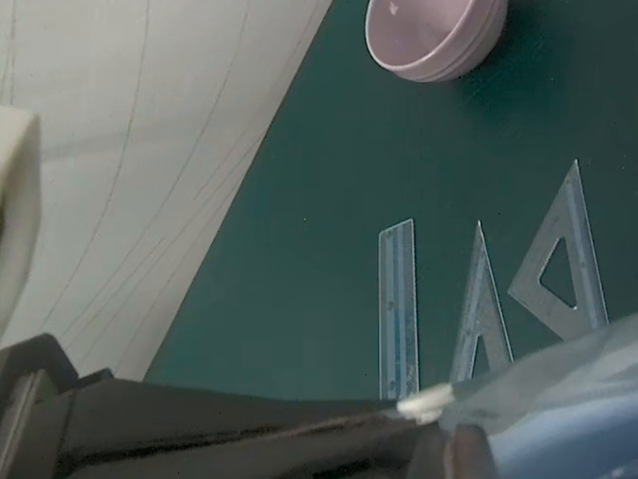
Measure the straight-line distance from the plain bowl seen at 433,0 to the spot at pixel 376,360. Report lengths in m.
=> 0.253
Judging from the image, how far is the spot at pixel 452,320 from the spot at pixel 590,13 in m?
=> 0.212
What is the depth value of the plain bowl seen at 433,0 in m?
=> 0.466
